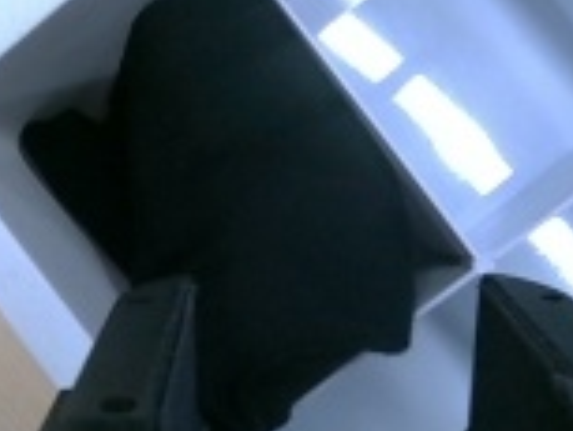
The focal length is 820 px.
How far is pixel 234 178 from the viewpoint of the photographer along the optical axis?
143 mm

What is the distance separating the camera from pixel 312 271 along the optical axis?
0.453 feet

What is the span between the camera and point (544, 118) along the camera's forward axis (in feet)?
0.662

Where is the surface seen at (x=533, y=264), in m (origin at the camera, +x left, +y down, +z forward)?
(-0.060, 0.012, 0.201)

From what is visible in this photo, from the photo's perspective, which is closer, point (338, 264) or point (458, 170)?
point (338, 264)

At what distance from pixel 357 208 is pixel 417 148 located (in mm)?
63

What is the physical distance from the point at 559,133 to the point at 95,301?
0.403 feet

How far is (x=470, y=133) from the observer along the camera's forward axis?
202 millimetres

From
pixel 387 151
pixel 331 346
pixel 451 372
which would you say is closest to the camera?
pixel 331 346

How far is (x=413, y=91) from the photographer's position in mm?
203

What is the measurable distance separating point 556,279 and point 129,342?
0.142m

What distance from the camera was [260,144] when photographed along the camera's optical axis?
145mm

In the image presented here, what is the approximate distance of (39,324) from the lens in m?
0.125

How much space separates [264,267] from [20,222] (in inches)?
1.61

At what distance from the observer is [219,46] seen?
149mm

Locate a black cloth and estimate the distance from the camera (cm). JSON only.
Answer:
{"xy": [260, 196], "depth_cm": 14.2}

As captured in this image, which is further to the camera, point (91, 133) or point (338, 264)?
point (91, 133)

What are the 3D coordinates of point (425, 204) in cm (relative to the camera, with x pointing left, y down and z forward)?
(-2.6, -0.2, 15.4)
